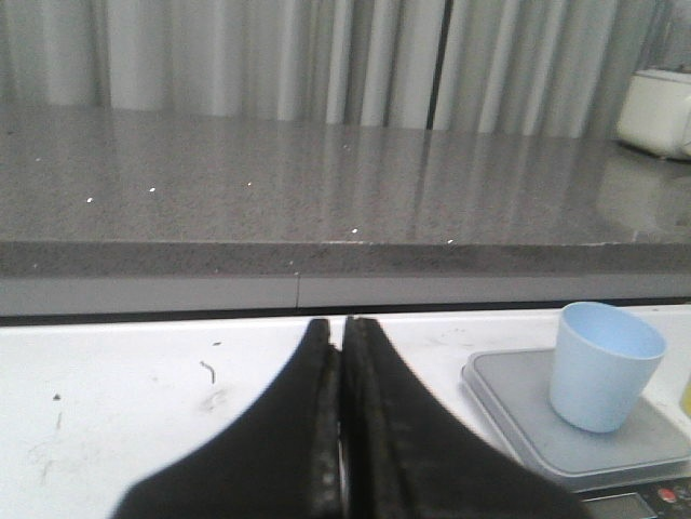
Operator: closer to camera: the spot at pixel x=238, y=214 or the spot at pixel x=319, y=497? Return JSON.
Robot: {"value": "spot at pixel x=319, y=497"}
Operator: Say which is more distant from the camera: the spot at pixel x=597, y=469 or the spot at pixel x=317, y=125. Return JSON.
Robot: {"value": "spot at pixel x=317, y=125"}
Operator: Depth estimate for the spot at pixel x=568, y=68, please. Give it in m. Return JSON.
Robot: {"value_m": 1.301}
Operator: Depth estimate for the spot at pixel x=39, y=481, please. Give it in m. Return JSON.
Robot: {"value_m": 0.373}
Operator: Judge whether the spot at pixel x=596, y=424 lies more than 0.26 m away from the camera. Return JSON.
Robot: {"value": true}
Operator: Could you work out the distance between the spot at pixel x=238, y=214 and the spot at pixel x=597, y=469, in m? Return JSON.
Robot: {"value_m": 0.435}
